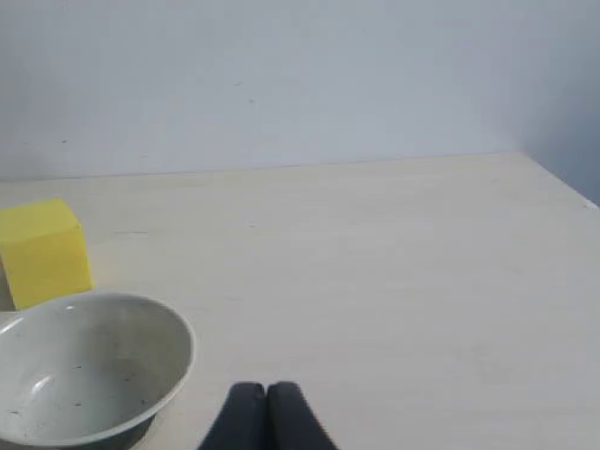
- Lateral offset, tool tip to the white bowl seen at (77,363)?
- 11.2 cm left.
- After a 30 cm push forward along its pointing axis, is the end effector still shy of the white bowl? Reply YES or NO.
- NO.
